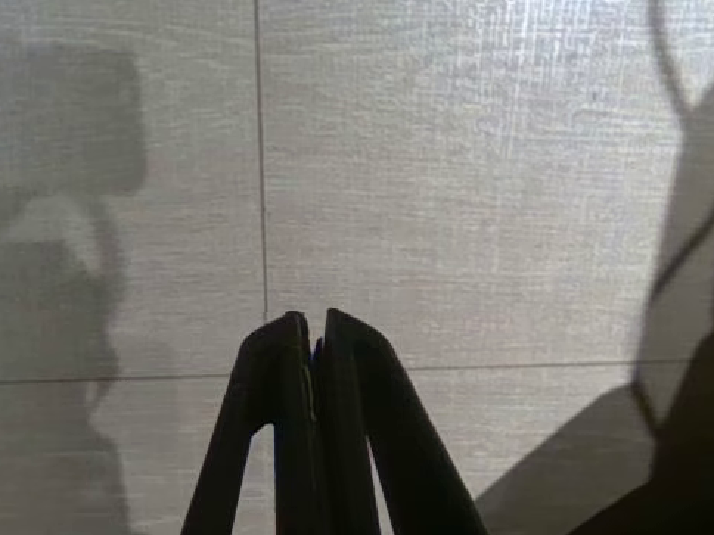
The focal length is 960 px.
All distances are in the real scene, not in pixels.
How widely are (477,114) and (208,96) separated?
11.5cm

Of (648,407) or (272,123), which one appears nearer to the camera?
(272,123)

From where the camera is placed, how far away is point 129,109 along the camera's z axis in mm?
417

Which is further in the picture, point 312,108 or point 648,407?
point 648,407

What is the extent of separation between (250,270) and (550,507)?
19.9cm

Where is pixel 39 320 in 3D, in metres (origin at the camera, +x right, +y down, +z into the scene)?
(-0.150, 0.024, 0.440)

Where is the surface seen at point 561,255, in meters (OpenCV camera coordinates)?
(0.091, -0.004, 0.457)

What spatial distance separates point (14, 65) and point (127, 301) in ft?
0.38

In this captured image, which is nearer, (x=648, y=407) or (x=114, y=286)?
(x=114, y=286)

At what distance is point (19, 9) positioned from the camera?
0.40 metres

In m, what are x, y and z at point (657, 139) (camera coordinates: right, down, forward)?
(0.127, -0.054, 0.445)

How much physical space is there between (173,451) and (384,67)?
207mm

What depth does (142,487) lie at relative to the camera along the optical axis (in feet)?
1.55

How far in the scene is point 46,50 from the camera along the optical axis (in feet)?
1.33

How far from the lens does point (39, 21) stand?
0.40 metres

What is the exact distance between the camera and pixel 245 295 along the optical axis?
447mm

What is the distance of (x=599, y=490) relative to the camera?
496mm

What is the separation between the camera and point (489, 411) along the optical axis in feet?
1.56

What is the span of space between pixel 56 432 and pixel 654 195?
30.0 cm

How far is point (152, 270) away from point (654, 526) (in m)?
0.29

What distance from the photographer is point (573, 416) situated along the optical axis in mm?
482
